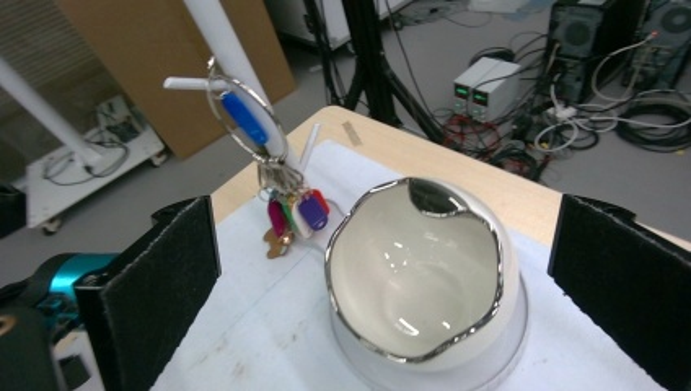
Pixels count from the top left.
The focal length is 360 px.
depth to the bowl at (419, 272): 31 centimeters
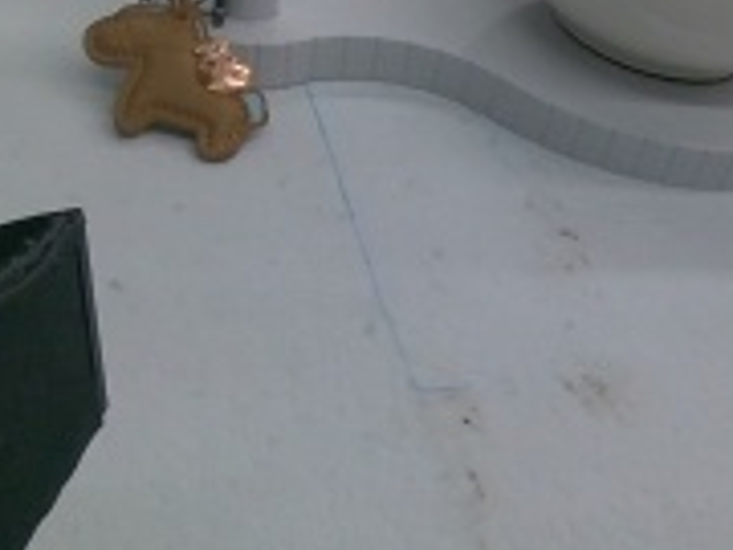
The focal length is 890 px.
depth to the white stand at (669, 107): 28 centimeters
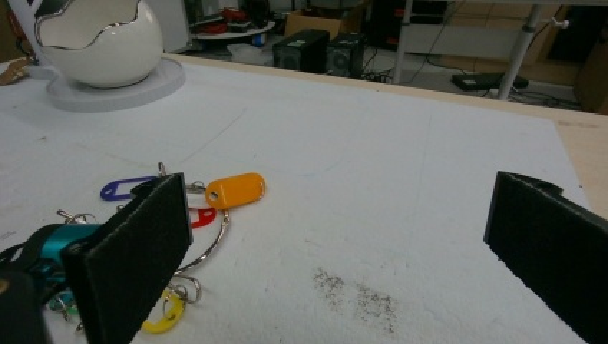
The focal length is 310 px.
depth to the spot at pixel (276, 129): 33 centimeters
